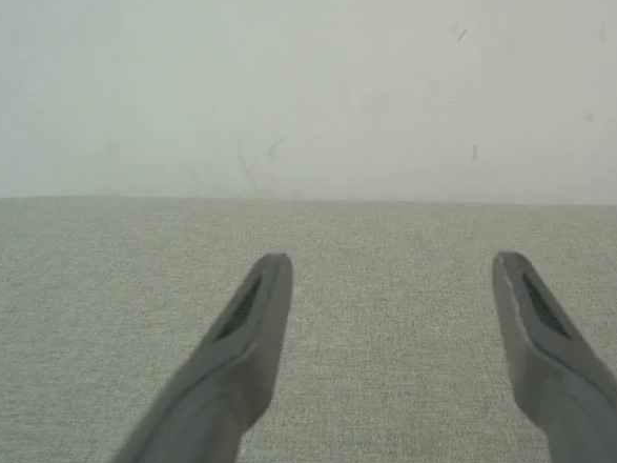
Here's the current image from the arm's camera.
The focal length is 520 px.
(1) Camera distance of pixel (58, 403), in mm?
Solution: 276 millimeters
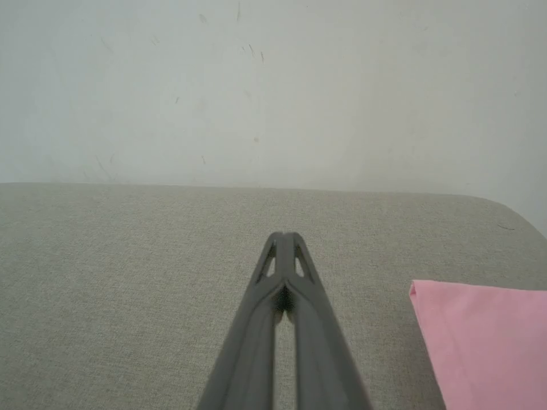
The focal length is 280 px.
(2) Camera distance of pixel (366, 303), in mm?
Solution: 262 millimeters
